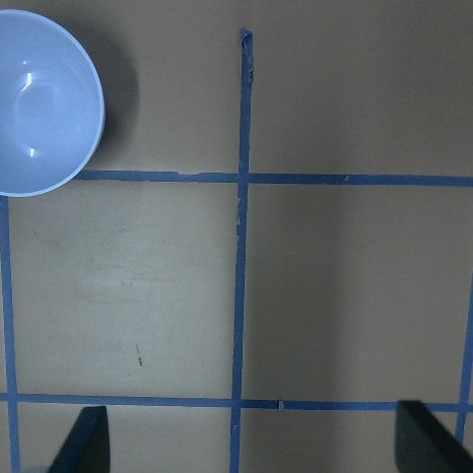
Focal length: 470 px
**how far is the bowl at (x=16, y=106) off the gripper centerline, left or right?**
The lateral offset of the bowl from the gripper fingertips is 0.20 m left.

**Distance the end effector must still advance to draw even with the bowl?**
To be level with the bowl, the gripper must still advance 0.31 m.

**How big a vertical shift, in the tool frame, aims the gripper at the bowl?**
From the hand camera's perspective, the bowl is offset from the gripper centerline by 0.16 m up.

